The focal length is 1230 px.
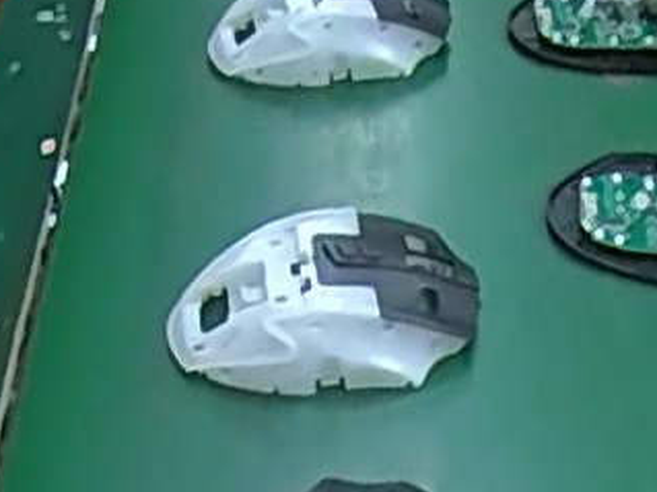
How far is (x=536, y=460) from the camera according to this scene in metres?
0.44

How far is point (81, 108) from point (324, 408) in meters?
0.22

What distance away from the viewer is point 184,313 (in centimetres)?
47.5

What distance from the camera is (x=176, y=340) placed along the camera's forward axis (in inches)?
18.54

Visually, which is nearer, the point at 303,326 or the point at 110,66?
the point at 303,326

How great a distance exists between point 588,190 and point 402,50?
0.12 metres

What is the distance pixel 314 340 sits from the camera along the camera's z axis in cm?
44.6

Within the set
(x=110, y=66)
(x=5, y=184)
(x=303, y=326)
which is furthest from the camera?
(x=110, y=66)

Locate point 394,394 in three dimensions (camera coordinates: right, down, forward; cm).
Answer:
(2.4, 5.5, 45.5)

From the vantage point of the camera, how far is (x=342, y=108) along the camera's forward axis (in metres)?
0.58

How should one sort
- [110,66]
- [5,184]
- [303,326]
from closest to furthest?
[303,326], [5,184], [110,66]

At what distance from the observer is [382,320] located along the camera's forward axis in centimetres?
45.1

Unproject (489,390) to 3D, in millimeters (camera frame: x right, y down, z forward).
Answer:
(59, 53, 456)

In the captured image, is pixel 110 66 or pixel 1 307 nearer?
pixel 1 307

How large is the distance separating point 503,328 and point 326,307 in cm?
7.3

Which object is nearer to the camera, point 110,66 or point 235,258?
point 235,258

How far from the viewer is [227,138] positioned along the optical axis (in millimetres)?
568

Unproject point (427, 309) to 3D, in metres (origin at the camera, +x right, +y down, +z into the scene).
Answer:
(0.037, 0.024, 0.460)

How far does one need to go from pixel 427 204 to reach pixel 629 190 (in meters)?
0.09

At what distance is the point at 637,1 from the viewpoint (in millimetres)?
606

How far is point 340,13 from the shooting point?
577 mm

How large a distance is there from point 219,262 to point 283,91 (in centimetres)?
13.3

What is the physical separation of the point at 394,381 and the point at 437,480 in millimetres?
42
